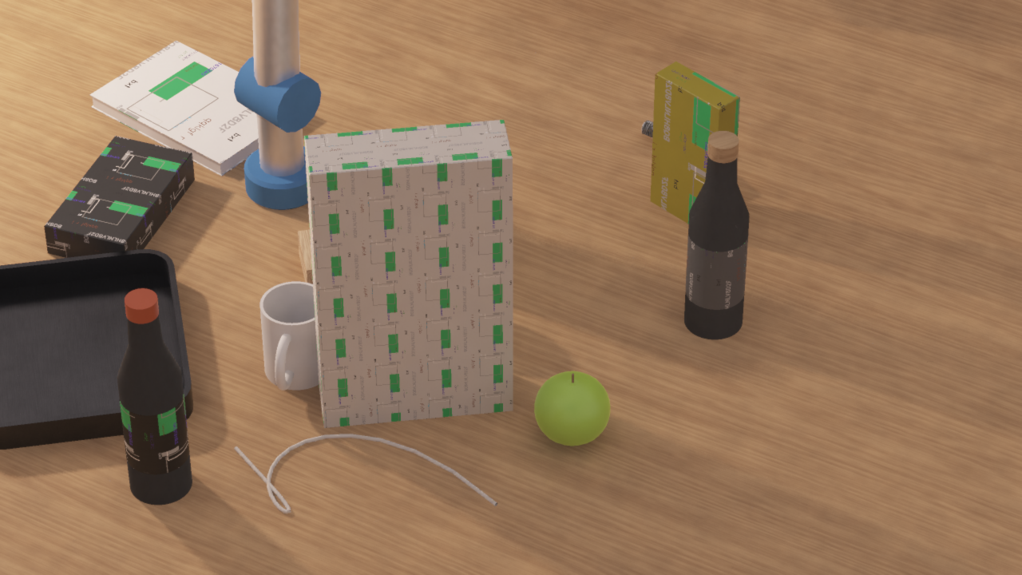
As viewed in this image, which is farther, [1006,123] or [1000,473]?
[1006,123]

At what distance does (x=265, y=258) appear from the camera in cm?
300.8

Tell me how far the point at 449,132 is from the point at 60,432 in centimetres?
49.3

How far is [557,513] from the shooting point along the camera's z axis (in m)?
2.711

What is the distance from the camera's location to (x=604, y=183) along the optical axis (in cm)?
310.7

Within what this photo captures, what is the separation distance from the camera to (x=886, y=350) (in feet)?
9.491

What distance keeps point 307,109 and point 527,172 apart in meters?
0.264

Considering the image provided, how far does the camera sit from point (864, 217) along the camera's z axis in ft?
10.040

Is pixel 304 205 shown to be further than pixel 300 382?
Yes

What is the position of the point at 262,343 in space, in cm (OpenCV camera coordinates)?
(-25.3, 5.6, 290.3)

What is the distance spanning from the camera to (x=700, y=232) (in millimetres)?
2826

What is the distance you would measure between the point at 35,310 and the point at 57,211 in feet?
0.413

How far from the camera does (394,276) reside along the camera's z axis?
269.3 cm

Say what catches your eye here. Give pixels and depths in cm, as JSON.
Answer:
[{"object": "bottle", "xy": [717, 246], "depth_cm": 282.8}, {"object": "mug", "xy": [290, 335], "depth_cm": 280.1}]

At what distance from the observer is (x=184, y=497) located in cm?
272.8

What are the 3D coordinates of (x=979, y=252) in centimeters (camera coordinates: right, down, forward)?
(49.5, -3.7, 301.4)

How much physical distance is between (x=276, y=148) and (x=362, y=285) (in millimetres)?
387
